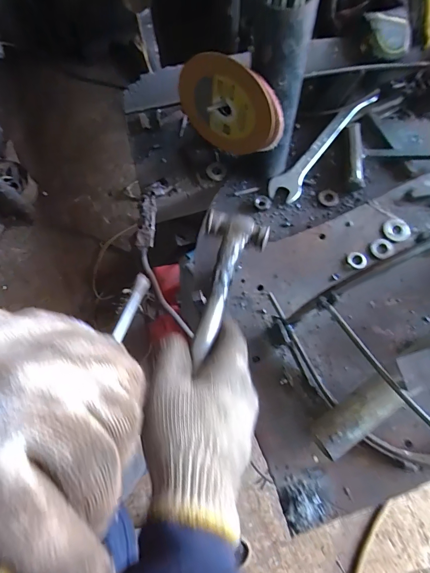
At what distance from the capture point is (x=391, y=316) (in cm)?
38.9

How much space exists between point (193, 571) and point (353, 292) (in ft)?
0.969

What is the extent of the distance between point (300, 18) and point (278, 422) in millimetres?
351

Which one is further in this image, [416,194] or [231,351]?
[416,194]

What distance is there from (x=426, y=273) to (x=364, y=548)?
99.9 centimetres

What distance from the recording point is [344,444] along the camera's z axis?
30.2 centimetres

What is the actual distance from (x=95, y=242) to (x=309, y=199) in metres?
1.039

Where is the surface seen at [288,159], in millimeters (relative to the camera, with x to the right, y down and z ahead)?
(97, -167, 476)

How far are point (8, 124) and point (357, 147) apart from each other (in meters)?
1.635

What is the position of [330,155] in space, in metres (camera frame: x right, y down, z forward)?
(0.151, -0.172, 0.474)

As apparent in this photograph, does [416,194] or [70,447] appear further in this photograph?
[416,194]

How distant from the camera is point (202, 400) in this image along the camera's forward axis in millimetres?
245

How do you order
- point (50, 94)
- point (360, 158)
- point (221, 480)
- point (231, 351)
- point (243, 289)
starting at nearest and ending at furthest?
1. point (221, 480)
2. point (231, 351)
3. point (243, 289)
4. point (360, 158)
5. point (50, 94)

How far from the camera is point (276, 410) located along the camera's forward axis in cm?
36.3

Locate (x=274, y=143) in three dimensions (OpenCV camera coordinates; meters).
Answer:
(0.062, -0.150, 0.380)

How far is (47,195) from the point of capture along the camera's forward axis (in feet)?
4.540

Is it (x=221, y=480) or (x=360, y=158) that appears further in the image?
(x=360, y=158)

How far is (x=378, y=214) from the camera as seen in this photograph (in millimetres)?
433

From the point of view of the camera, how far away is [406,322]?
0.386 metres

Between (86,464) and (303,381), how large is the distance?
0.861 ft

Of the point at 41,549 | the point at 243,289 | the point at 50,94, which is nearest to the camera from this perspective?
the point at 41,549

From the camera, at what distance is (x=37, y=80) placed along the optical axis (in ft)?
4.963

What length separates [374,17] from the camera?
435 mm
